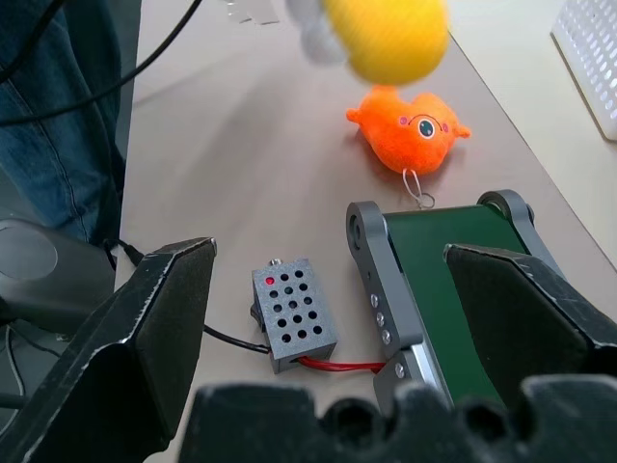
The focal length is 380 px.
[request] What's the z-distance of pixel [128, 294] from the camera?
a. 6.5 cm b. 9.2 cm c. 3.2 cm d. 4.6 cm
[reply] a
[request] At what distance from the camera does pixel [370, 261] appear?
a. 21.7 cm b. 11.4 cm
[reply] a
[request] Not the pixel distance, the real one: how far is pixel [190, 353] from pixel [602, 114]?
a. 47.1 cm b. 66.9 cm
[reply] a
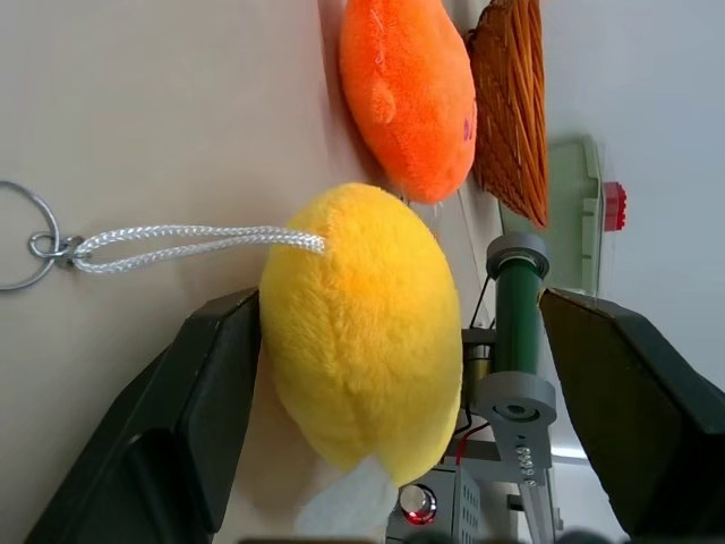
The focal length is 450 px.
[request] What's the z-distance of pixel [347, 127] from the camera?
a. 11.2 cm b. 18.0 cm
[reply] b
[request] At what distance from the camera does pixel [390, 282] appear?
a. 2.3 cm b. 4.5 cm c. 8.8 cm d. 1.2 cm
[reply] c
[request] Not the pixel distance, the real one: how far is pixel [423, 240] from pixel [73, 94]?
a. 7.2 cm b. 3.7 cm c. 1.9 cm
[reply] a
